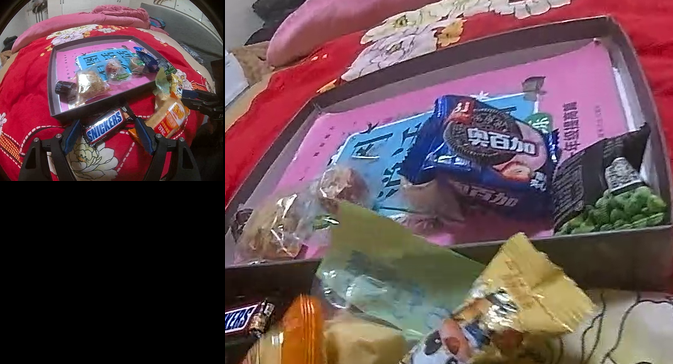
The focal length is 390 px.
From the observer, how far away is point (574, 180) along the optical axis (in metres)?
0.159

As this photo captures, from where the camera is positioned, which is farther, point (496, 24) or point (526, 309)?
point (496, 24)

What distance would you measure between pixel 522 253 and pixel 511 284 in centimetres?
1.2

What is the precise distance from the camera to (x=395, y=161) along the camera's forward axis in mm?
272

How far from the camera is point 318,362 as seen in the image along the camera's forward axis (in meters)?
0.119

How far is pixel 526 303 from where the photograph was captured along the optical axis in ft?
0.376

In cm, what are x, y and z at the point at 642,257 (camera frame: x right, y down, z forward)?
(7.0, 2.4, 12.5)

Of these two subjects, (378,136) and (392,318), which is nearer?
(392,318)

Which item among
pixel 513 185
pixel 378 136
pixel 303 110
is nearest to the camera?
pixel 513 185

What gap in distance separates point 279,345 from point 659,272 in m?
0.144

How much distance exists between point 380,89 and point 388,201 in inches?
6.72

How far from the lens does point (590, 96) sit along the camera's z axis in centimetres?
24.0

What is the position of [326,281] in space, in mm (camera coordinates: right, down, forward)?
(-54, 42, 161)

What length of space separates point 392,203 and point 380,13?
564 mm

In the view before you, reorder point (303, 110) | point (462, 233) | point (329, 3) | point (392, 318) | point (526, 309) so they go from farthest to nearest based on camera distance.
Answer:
point (329, 3), point (303, 110), point (462, 233), point (392, 318), point (526, 309)

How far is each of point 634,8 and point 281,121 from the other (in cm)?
41.7

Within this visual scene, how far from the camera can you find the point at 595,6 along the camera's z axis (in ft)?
1.103

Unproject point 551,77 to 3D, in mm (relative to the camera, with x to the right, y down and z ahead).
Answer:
(75, -82, 279)

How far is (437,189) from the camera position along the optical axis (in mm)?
185

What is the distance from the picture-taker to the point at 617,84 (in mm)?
238

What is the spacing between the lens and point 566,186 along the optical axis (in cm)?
16.3

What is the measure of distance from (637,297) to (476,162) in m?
0.088
